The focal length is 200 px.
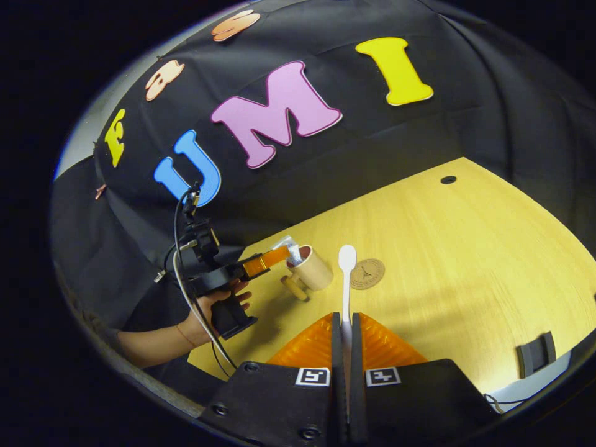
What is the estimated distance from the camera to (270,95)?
498 mm

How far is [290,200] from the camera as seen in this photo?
2.515 ft

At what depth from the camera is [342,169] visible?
65.5cm

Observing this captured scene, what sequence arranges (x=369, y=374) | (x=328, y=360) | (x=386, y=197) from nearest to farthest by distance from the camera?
(x=369, y=374) < (x=328, y=360) < (x=386, y=197)

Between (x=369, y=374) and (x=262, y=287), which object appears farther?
(x=262, y=287)

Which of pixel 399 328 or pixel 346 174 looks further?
pixel 346 174

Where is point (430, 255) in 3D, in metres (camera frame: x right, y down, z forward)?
(0.258, 0.072, 0.326)

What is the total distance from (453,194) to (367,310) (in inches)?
16.26

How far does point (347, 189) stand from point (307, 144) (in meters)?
0.24

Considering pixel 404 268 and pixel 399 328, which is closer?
pixel 399 328

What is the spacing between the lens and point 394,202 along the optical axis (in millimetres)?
560

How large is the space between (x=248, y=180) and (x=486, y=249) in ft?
2.44

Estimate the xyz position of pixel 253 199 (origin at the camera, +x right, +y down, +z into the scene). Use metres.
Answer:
(-0.178, -0.106, 0.775)

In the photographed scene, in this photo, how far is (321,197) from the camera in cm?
74.4

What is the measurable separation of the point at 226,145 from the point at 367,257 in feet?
1.99

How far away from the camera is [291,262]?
0.43 metres

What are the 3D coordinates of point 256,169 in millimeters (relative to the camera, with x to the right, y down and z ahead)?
(-153, -216, 680)

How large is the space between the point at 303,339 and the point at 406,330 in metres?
0.24

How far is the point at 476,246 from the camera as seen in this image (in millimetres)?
259

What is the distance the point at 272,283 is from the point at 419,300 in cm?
45.5

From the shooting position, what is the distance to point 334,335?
10.1cm

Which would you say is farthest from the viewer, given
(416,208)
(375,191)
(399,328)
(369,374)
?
(375,191)

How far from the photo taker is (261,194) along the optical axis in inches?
29.75
